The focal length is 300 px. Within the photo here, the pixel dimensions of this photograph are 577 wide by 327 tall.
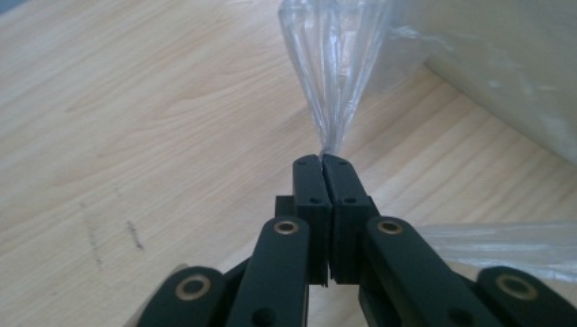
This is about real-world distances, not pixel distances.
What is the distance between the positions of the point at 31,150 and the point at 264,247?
208 millimetres

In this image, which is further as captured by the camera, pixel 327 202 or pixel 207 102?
pixel 207 102

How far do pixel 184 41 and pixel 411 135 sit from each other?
173 mm

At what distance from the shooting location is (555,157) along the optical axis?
0.437 ft

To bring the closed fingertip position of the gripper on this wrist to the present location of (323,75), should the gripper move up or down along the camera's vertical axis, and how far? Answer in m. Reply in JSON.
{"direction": "up", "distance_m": 0.051}

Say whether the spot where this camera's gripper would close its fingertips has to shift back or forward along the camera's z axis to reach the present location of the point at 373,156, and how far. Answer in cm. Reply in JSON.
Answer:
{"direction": "forward", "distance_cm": 3.6}

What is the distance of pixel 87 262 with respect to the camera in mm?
149

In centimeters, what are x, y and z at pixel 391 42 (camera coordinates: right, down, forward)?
(5.9, -6.9, 16.9)

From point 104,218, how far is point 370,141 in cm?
14.9

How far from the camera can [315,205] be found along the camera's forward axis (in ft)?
0.262

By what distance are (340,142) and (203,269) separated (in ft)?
0.319

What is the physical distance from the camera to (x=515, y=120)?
14.5 cm

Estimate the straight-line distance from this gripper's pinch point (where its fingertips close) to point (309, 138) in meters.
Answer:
0.052

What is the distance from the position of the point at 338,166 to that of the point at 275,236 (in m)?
0.045

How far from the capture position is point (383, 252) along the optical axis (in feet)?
0.207

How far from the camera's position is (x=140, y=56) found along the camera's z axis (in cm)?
21.8

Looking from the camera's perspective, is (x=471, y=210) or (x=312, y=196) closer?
(x=312, y=196)

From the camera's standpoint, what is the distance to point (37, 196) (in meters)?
0.174

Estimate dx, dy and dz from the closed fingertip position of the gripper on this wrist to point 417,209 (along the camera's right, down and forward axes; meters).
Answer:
(0.048, 0.013, 0.020)

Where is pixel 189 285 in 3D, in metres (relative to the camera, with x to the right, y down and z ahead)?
(-0.019, 0.024, 0.057)

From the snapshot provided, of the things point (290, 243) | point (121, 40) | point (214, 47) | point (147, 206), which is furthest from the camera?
point (121, 40)

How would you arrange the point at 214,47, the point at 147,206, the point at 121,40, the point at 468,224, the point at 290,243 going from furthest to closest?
1. the point at 121,40
2. the point at 214,47
3. the point at 147,206
4. the point at 468,224
5. the point at 290,243

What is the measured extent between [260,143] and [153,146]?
0.067 meters

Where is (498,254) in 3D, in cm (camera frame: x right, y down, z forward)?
(7.1, 3.1, 9.9)

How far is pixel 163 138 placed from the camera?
7.01 inches

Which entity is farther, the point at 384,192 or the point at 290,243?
the point at 384,192

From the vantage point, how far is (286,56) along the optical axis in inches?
7.57
